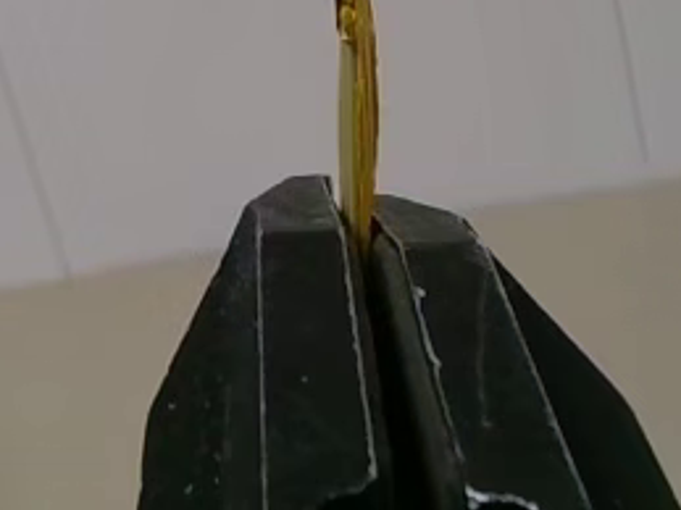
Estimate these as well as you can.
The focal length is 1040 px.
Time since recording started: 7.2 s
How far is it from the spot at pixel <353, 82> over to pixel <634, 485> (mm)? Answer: 44 millimetres
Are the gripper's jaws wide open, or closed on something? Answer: The jaws are closed on a thin yellow object.
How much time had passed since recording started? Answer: 7.2 s
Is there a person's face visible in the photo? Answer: No, there isn't.
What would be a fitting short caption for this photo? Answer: Black gripper holding a thin golden-yellow item
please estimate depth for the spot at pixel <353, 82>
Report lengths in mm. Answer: 94 millimetres
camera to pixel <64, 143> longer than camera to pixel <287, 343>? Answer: yes
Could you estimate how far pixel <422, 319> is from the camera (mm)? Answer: 72 millimetres
